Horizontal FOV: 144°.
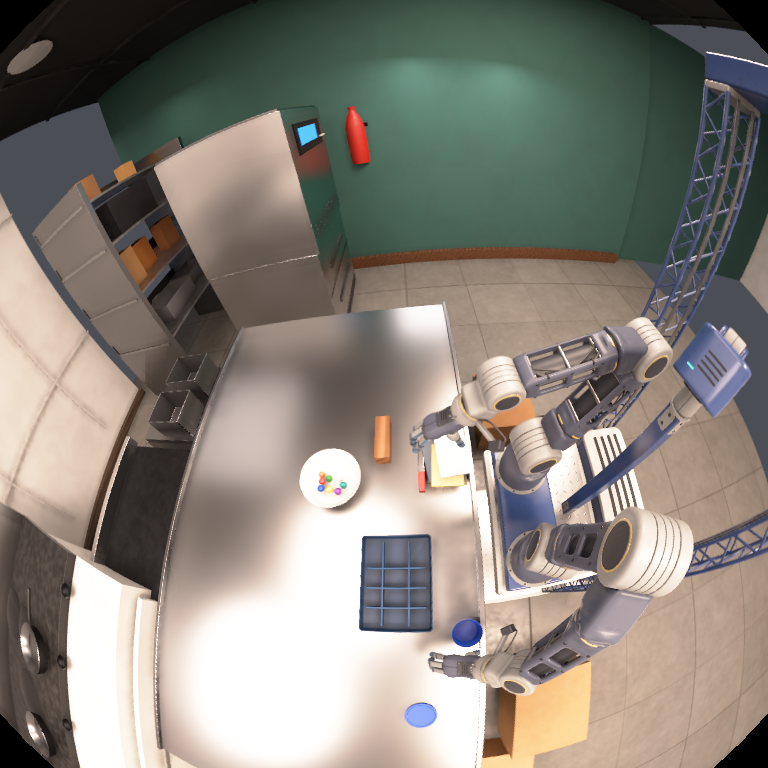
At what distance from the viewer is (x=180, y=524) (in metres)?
0.814

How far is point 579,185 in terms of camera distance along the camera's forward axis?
2.271 meters

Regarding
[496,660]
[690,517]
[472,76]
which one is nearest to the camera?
[496,660]

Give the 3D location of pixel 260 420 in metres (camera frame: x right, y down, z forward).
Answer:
(-0.450, 0.133, 1.044)

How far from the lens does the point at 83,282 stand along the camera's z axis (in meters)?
1.396

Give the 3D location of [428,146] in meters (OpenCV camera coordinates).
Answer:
(0.410, -2.190, 2.197)

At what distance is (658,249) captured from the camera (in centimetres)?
268.8

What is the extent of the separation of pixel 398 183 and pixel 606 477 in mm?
2954

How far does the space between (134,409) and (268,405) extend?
2534 millimetres

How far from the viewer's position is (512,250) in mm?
2985

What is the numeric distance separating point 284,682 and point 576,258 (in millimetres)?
4233

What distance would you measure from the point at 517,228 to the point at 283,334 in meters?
2.832

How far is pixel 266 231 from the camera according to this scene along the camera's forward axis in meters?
1.697

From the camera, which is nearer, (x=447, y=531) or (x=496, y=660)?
(x=496, y=660)

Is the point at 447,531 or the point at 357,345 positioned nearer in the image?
the point at 447,531

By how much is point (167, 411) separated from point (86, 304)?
141.5 centimetres

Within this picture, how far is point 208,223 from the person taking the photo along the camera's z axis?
5.247ft

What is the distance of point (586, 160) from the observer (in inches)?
79.83

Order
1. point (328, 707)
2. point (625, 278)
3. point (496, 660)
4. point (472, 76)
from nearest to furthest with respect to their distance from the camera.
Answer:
point (496, 660) < point (328, 707) < point (472, 76) < point (625, 278)

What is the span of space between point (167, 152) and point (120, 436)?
107.59 inches

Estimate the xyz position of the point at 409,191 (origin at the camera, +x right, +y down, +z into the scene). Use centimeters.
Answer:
(25.1, -189.4, 258.4)

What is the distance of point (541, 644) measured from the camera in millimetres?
319

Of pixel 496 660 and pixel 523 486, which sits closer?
pixel 496 660
